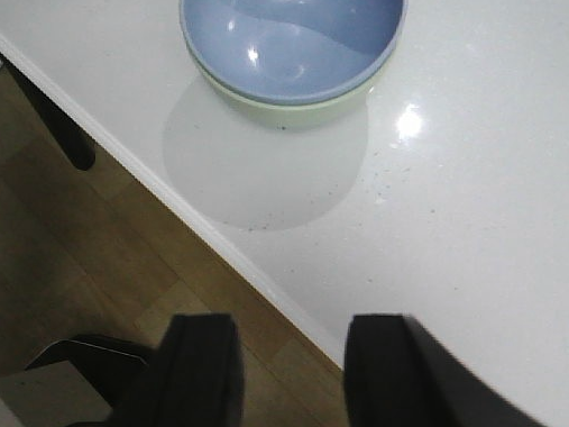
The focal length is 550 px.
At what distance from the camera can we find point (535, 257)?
335 millimetres

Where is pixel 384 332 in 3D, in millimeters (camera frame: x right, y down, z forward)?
(18, 22, 102)

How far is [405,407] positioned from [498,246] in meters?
0.278

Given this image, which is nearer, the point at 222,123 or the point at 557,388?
the point at 557,388

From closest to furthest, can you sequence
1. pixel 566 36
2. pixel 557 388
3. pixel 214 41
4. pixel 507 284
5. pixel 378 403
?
pixel 378 403 → pixel 557 388 → pixel 507 284 → pixel 214 41 → pixel 566 36

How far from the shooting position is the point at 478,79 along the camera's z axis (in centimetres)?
38.6

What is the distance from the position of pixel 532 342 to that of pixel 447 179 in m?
0.109

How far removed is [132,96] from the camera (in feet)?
1.271

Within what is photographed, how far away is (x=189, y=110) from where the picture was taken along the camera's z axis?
38.2 centimetres

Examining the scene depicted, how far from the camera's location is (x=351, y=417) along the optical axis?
4.06 inches

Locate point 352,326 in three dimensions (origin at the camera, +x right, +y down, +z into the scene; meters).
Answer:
(0.013, 0.021, 0.106)

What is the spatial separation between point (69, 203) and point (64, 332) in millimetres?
281

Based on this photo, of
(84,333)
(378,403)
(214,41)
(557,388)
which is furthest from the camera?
(84,333)

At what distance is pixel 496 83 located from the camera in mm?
384

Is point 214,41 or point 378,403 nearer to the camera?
point 378,403

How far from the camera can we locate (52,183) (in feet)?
4.063

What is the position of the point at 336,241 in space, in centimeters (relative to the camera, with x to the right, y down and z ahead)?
(3.2, 1.7, 34.2)

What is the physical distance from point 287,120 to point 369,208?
0.078 m

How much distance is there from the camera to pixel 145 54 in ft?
1.315

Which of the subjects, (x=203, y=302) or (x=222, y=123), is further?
(x=203, y=302)

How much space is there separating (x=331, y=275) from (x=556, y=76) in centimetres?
21.2

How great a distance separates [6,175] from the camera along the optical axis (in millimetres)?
1250

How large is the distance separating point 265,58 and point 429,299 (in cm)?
20.0
